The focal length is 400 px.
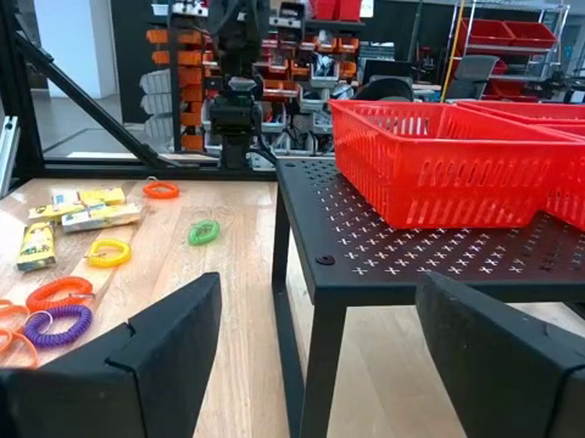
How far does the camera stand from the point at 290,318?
0.370 meters

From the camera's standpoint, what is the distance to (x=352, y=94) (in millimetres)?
2322

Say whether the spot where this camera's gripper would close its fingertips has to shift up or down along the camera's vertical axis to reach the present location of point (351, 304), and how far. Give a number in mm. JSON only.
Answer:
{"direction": "down", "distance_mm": 20}

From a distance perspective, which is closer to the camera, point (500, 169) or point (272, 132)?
point (500, 169)

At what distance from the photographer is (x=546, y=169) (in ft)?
0.727

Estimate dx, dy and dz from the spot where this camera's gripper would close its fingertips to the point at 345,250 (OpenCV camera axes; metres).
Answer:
(0.021, -0.003, 0.100)

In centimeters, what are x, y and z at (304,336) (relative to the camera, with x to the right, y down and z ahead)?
(1.0, 10.4, 34.9)

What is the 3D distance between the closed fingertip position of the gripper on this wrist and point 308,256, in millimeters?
92

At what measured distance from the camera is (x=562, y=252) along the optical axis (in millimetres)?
219

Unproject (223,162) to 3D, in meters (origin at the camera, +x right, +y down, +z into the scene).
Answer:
(-0.129, -0.106, 0.734)

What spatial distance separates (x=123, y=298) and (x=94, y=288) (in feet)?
0.125

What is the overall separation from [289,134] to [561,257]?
2.290m

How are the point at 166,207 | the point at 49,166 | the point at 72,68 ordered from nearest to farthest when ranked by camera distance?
the point at 166,207, the point at 49,166, the point at 72,68

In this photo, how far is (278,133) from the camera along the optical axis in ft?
7.844

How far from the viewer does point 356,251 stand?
0.686 feet

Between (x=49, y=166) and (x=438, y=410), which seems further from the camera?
(x=49, y=166)

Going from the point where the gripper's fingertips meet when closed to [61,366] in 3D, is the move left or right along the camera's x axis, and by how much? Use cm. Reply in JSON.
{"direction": "left", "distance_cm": 4.1}

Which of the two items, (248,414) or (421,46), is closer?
(248,414)

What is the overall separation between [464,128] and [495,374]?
0.938 ft

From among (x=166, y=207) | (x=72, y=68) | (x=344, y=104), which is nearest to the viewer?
(x=344, y=104)

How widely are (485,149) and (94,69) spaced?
4603 mm

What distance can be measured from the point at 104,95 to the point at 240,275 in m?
4.434

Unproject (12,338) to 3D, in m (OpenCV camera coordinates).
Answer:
(-0.230, 0.099, 0.314)

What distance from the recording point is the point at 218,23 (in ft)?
1.660

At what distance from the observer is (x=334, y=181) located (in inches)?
12.39

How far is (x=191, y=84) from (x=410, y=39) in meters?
2.695

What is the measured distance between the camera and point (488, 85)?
11.973 feet
